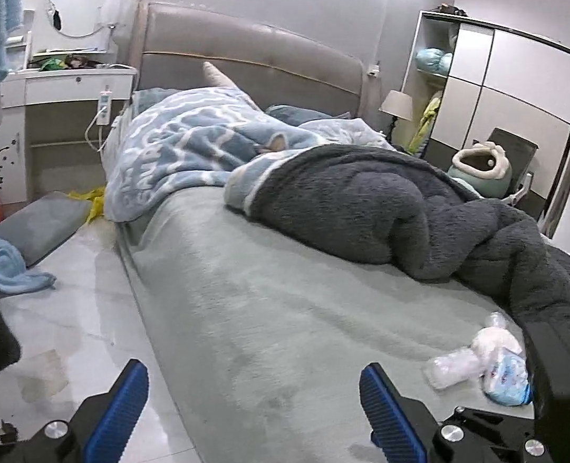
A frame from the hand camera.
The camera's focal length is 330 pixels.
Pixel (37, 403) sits 48.5 cm from the camera.
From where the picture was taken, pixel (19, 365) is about 54.7 cm away.
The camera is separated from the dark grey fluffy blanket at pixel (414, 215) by 45.8 cm.
